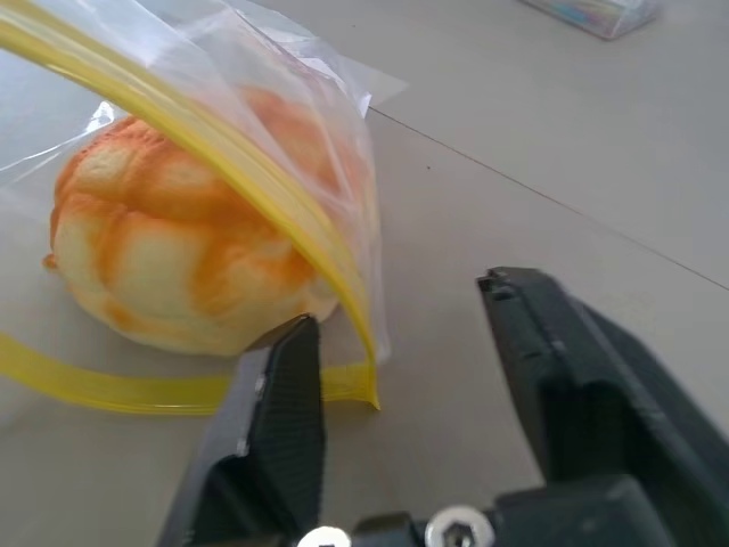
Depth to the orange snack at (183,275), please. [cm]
about 10.1 centimeters
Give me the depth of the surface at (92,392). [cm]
about 11.7 centimeters
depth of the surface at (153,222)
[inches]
about 3.9 inches
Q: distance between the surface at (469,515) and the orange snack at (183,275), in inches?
about 3.0 inches
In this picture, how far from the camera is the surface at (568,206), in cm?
about 16.5 centimeters
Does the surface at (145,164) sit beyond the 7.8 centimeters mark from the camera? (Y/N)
Y
